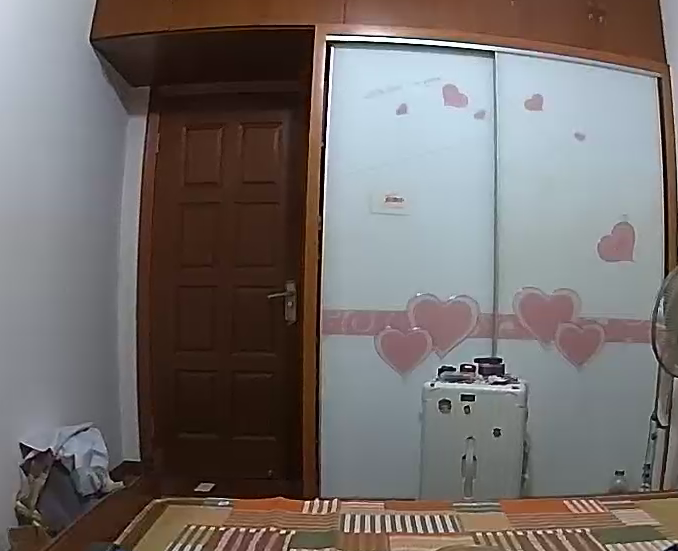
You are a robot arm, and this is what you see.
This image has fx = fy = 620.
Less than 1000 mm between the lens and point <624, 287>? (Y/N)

N

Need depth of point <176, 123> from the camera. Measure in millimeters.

The depth is 3104 mm.

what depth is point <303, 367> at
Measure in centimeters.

237.6 cm or so.

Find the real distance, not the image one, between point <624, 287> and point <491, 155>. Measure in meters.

roughly 0.784 m

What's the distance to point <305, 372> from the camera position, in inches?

About 93.4 in.

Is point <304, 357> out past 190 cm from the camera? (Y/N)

Y

